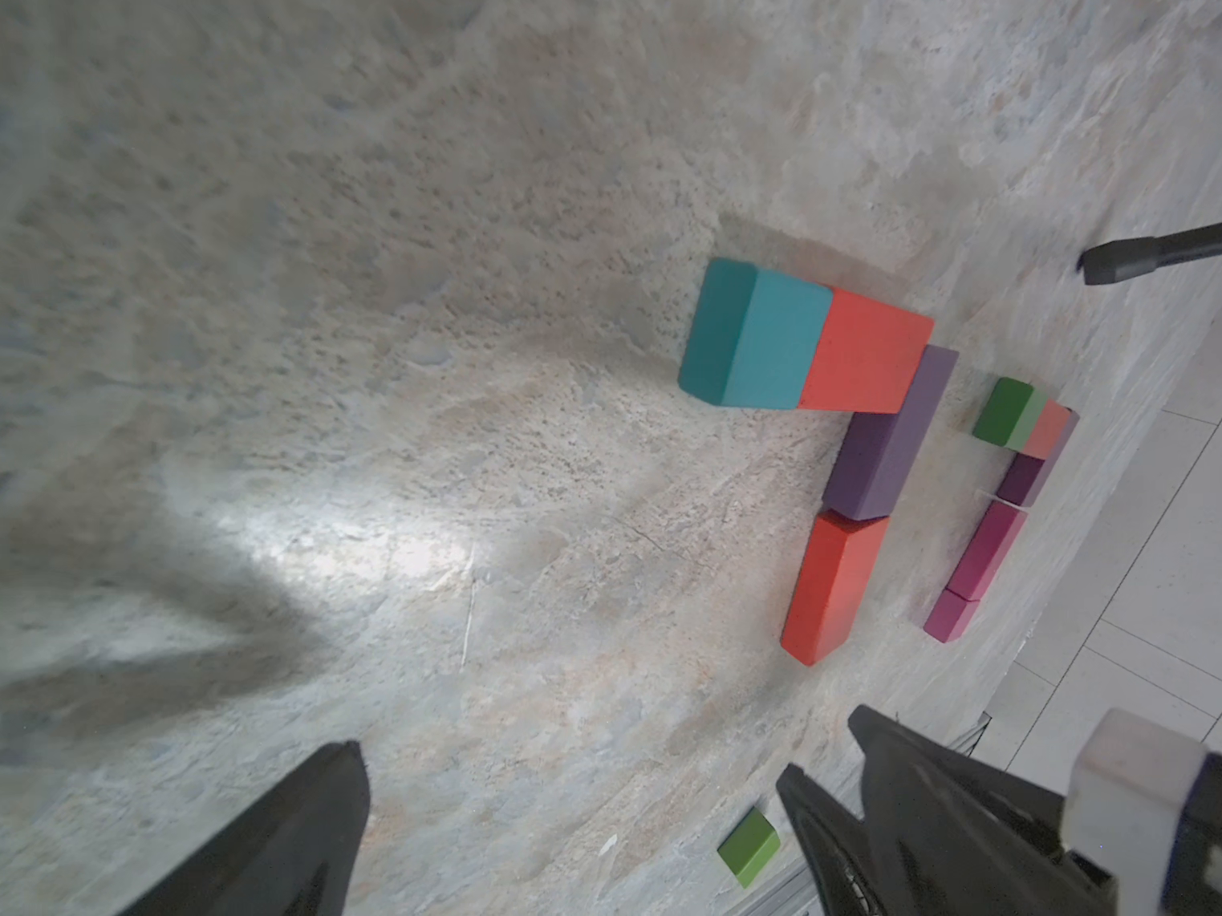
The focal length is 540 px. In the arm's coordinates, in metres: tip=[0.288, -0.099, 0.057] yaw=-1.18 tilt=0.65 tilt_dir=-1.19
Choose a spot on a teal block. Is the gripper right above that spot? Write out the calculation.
Teal block: pixel (759, 319)
Spot straight below the gripper: (504, 616)
Gap right in the picture ≈ 0.059 m
Gap up in the picture ≈ 0.060 m
Picture right, in the arm's axes = (cos(yaw), sin(yaw)) = (cos(-1.18), sin(-1.18)) = (0.381, -0.925)
Picture up, in the arm's axes = (-sin(yaw), cos(yaw)) = (0.925, 0.381)
Move = gap right * picture right + gap up * picture up = 0.059 * (0.381, -0.925) + 0.060 * (0.925, 0.381) = (0.078, -0.032) m
New position = tip + move = (0.288, -0.099) + (0.078, -0.032) = (0.366, -0.131) m
Length of the move = sqrt(0.078^2 + (-0.032)^2) = 0.084 m
Lined up (within 0.02 m)? 0.084 >= 0.02, so no
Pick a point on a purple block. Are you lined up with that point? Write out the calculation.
Purple block: pixel (882, 443)
Spot straight below the gripper: (504, 616)
Gap right in the picture ≈ 0.131 m
Gap up in the picture ≈ 0.011 m
Picture right, in the arm's axes = (cos(yaw), sin(yaw)) = (cos(-1.18), sin(-1.18)) = (0.381, -0.925)
Picture up, in the arm's axes = (-sin(yaw), cos(yaw)) = (0.925, 0.381)
Move = gap right * picture right + gap up * picture up = 0.131 * (0.381, -0.925) + 0.011 * (0.925, 0.381) = (0.060, -0.117) m
New position = tip + move = (0.288, -0.099) + (0.060, -0.117) = (0.348, -0.216) m
Length of the move = sqrt(0.060^2 + (-0.117)^2) = 0.131 m
Lined up (within 0.02 m)? 0.131 >= 0.02, so no
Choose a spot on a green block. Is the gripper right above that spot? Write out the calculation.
Green block: pixel (748, 850)
Spot straight below the gripper: (504, 616)
Gap right in the picture ≈ 0.112 m
Gap up in the picture ≈ -0.204 m
Picture right, in the arm's axes = (cos(yaw), sin(yaw)) = (cos(-1.18), sin(-1.18)) = (0.381, -0.925)
Picture up, in the arm's axes = (-sin(yaw), cos(yaw)) = (0.925, 0.381)
Move = gap right * picture right + gap up * picture up = 0.112 * (0.381, -0.925) + (-0.204) * (0.925, 0.381) = (-0.146, -0.181) m
New position = tip + move = (0.288, -0.099) + (-0.146, -0.181) = (0.142, -0.280) m
Length of the move = sqrt((-0.146)^2 + (-0.181)^2) = 0.233 m
Lined up (within 0.02 m)? 0.233 >= 0.02, so no
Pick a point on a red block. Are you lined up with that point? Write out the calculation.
Red block: pixel (844, 543)
Spot straight below the gripper: (504, 616)
Gap right in the picture ≈ 0.124 m
Gap up in the picture ≈ -0.025 m (as if seen from straight overhead; perspective puts the point's pixel above the landing spot)
Picture right, in the arm's axes = (cos(yaw), sin(yaw)) = (cos(-1.18), sin(-1.18)) = (0.381, -0.925)
Picture up, in the arm's axes = (-sin(yaw), cos(yaw)) = (0.925, 0.381)
Move = gap right * picture right + gap up * picture up = 0.124 * (0.381, -0.925) + (-0.025) * (0.925, 0.381) = (0.024, -0.124) m
New position = tip + move = (0.288, -0.099) + (0.024, -0.124) = (0.312, -0.223) m
Length of the move = sqrt(0.024^2 + (-0.124)^2) = 0.126 m
Lined up (within 0.02 m)? 0.126 >= 0.02, so no
